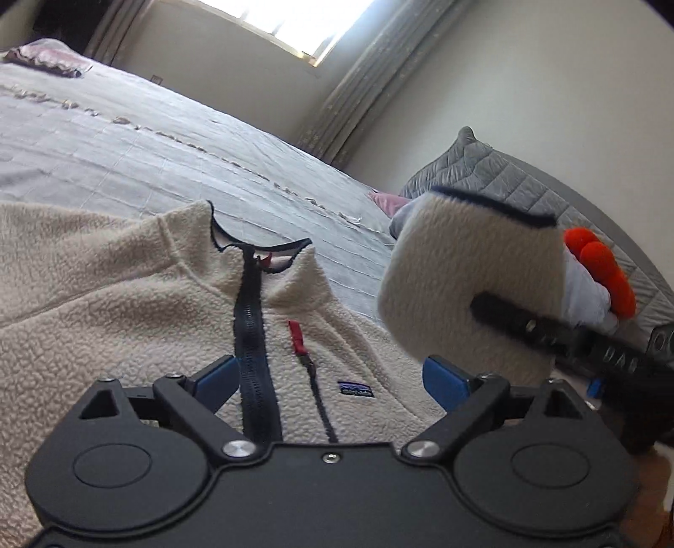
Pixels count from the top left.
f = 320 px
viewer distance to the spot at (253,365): 0.247 m
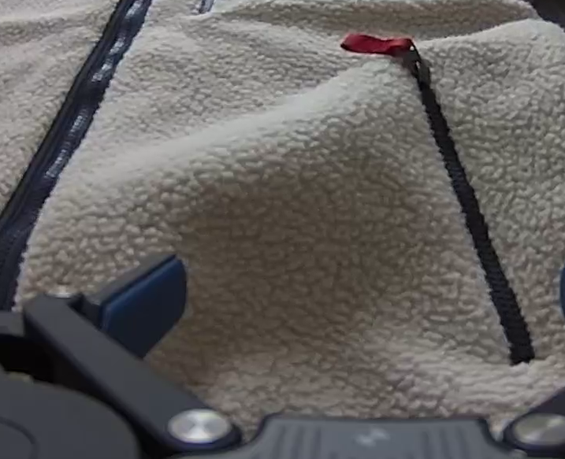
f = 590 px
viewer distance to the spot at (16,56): 0.356 m
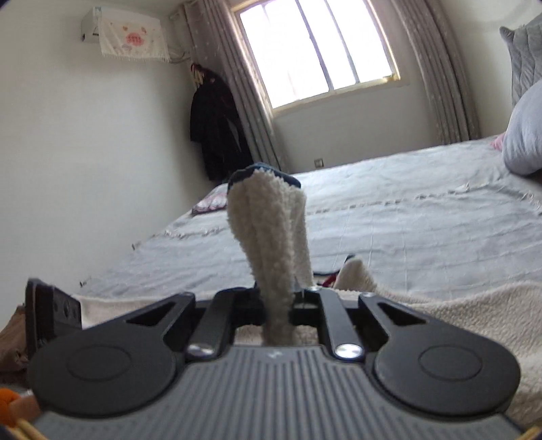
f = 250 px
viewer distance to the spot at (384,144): 2.104 m
